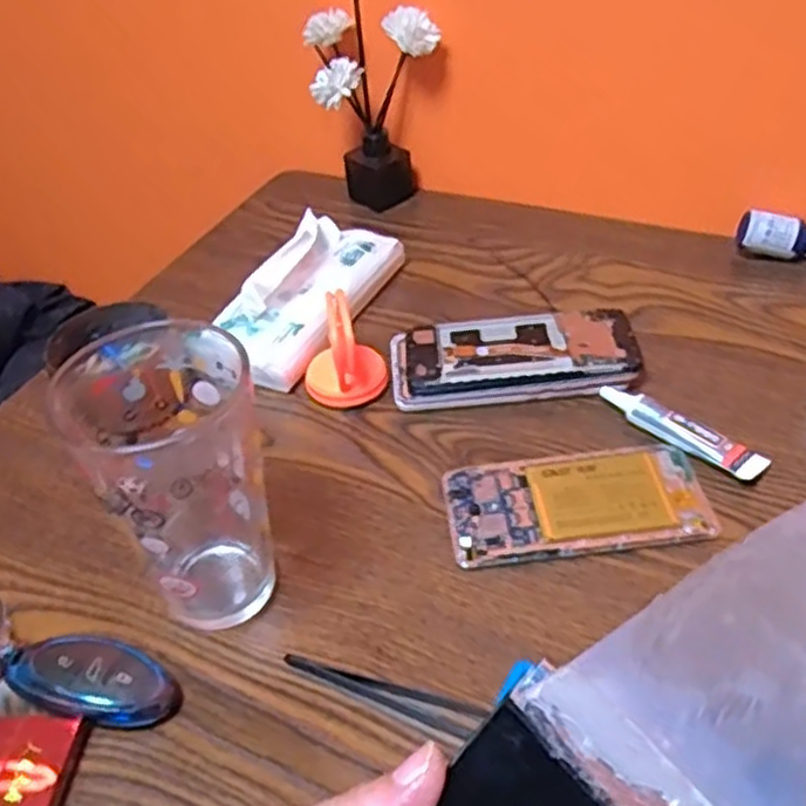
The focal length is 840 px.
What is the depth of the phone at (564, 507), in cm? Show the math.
Edges: (447, 522), (702, 490)
Real size parallel to the image plane: about 14.4 cm
Size in pixels = sqrt((702 - 447)^2 + (522 - 490)^2) = 257 px
Distance = focal length * real size / size in pixels = 840 * 14.4 / 257 = 47.1 cm
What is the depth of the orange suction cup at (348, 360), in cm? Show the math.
Edges: (340, 289), (340, 410)
Real size parallel to the image plane: about 7.8 cm
Size in pixels = 410 - 289 = 121 px
Distance = focal length * real size / size in pixels = 840 * 7.8 / 121 = 54.1 cm
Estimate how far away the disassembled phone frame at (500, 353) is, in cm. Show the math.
Edges: (391, 371), (638, 345)
Real size parallel to the image plane: about 16.7 cm
Size in pixels = sqrt((638 - 391)^2 + (371 - 345)^2) = 248 px
Distance = focal length * real size / size in pixels = 840 * 16.7 / 248 = 56.6 cm
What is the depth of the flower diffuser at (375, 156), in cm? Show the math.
Edges: (401, 5), (377, 211)
Real size parallel to the image plane: about 17.7 cm
Size in pixels = sqrt((401 - 377)^2 + (211 - 5)^2) = 207 px
Distance = focal length * real size / size in pixels = 840 * 17.7 / 207 = 71.8 cm
